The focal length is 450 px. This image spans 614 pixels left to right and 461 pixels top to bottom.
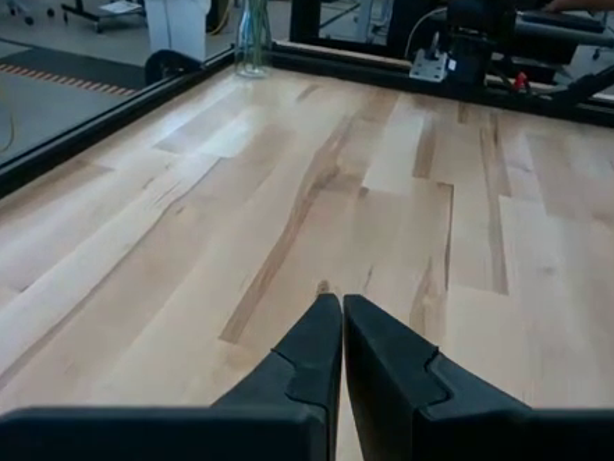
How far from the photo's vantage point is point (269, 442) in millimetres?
35

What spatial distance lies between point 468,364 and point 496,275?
98mm

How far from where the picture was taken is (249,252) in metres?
0.34

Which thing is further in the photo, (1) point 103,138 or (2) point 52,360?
(1) point 103,138

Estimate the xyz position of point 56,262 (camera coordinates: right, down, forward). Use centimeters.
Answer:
(-17.4, 2.2, 30.9)

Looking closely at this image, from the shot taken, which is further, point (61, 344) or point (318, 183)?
point (318, 183)

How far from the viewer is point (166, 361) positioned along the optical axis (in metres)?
0.25

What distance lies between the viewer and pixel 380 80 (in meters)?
0.70

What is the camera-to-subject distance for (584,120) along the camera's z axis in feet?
2.11

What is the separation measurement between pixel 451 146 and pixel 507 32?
0.750 feet

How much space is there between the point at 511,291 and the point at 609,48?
2.632ft

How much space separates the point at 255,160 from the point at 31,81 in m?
3.09

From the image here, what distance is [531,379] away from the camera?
0.863 ft

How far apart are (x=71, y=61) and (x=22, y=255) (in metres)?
3.49

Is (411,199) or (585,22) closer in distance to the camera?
(411,199)

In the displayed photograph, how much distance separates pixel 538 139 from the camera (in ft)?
1.89

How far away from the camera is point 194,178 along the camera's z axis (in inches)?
16.51

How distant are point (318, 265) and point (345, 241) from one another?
4.0cm

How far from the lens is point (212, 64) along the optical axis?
66.1 cm

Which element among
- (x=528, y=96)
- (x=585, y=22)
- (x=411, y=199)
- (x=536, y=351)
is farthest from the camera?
(x=585, y=22)

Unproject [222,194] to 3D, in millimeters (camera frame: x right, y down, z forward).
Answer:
(-75, -32, 401)

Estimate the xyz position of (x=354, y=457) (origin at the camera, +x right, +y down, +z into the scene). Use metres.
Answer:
(0.023, 0.109, 0.216)

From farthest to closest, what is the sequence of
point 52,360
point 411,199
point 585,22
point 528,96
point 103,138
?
point 585,22 > point 528,96 > point 103,138 > point 411,199 > point 52,360
